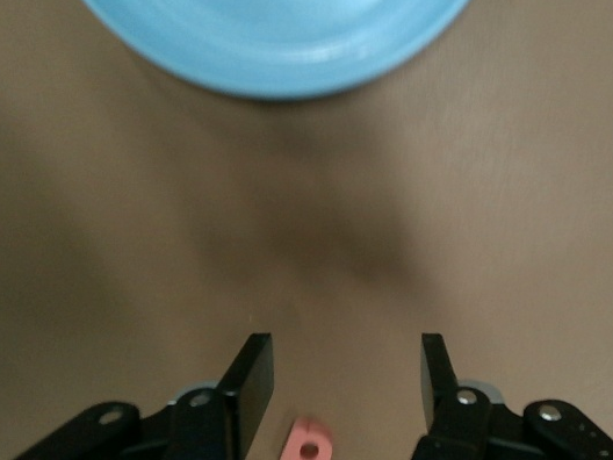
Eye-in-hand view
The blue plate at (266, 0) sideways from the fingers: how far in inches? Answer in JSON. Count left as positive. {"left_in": 1.5}
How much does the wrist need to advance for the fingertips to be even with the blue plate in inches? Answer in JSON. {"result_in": 2.1}
